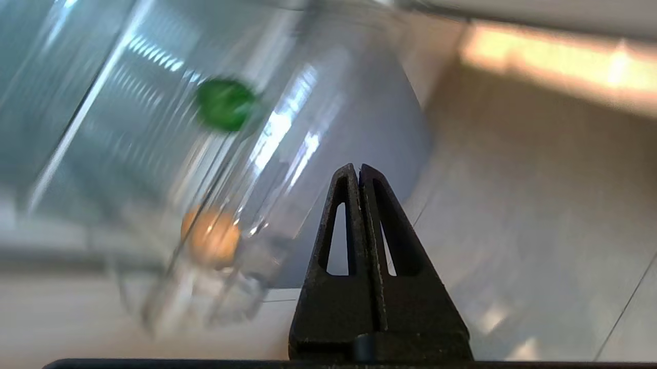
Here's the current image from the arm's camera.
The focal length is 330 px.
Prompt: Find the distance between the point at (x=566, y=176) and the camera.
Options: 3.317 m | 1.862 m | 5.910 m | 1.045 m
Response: 1.045 m

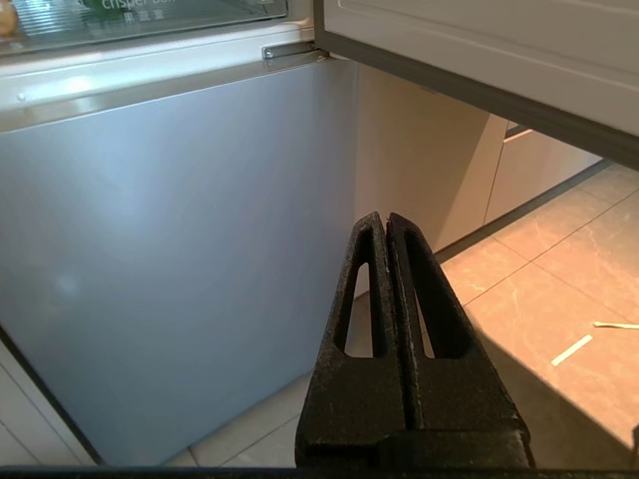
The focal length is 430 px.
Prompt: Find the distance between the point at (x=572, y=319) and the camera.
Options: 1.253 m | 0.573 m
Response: 1.253 m

